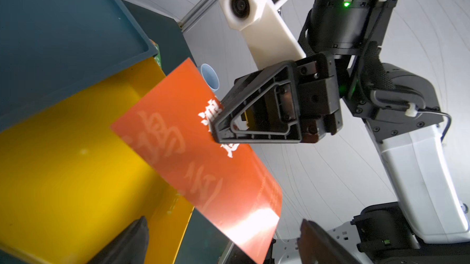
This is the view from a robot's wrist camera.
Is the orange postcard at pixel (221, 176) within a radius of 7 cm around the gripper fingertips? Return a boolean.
True

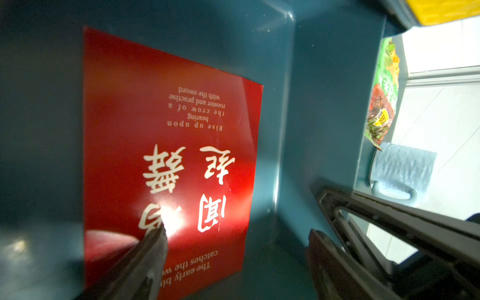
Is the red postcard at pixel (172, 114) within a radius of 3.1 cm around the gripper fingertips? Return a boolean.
False

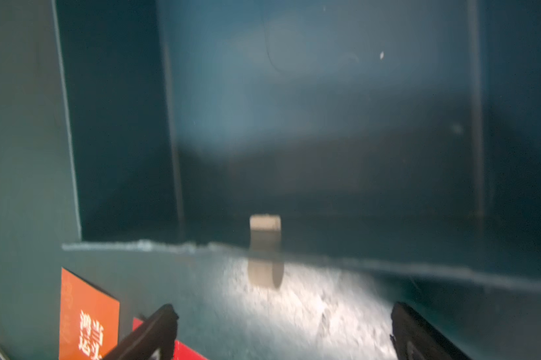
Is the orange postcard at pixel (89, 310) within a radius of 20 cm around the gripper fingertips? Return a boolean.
False

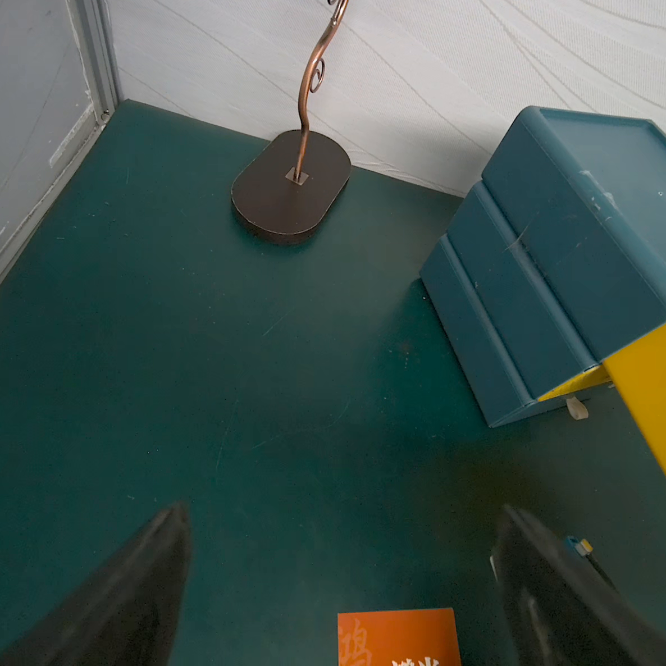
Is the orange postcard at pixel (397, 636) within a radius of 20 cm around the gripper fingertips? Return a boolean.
False

